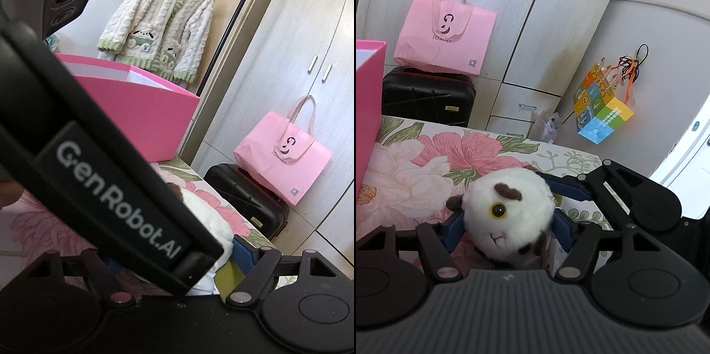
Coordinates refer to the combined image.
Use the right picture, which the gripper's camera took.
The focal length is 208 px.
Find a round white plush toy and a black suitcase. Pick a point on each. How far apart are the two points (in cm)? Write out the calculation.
Round white plush toy: pixel (508, 217), depth ~ 12.6 cm
Black suitcase: pixel (427, 95), depth ~ 63.1 cm
Gap across the image ~ 37.2 cm
Depth gap = 63.1 - 12.6 = 50.5 cm
Distance = sqrt(gap across the image**2 + depth gap**2) = sqrt(37.2**2 + 50.5**2) = 62.7 cm
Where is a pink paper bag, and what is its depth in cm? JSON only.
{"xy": [446, 34], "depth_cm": 59.0}
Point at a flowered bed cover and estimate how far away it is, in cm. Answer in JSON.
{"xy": [416, 170], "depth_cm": 20.6}
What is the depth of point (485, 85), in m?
0.901
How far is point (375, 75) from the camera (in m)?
0.157
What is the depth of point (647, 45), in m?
0.546
